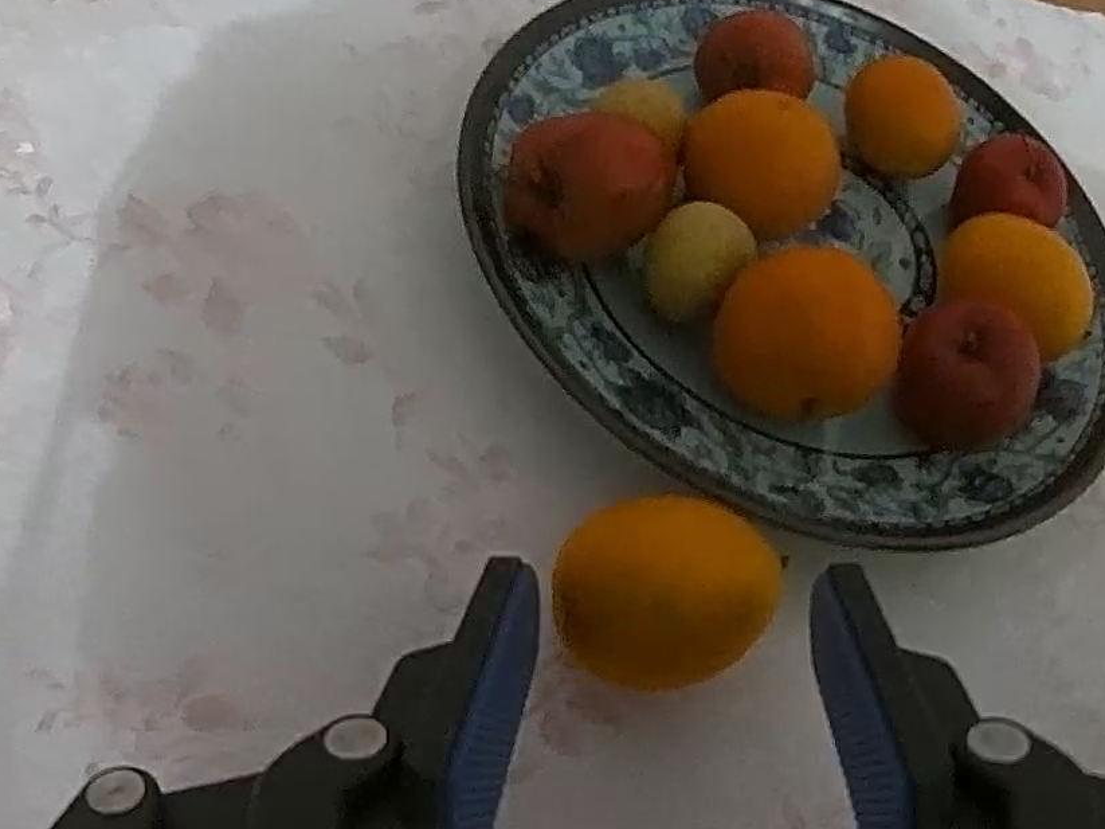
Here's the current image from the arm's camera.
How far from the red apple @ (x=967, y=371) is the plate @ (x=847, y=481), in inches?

Around 1.3in, point to point.

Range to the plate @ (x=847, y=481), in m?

About 0.159m.

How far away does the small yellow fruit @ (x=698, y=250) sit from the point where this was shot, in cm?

15.9cm.

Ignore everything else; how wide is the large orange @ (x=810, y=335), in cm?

I'd put it at 3.5cm.

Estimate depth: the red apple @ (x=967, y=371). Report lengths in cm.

Roughly 15.4cm.

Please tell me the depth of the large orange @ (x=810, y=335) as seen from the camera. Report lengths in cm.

The camera is 14.5cm from the large orange @ (x=810, y=335).

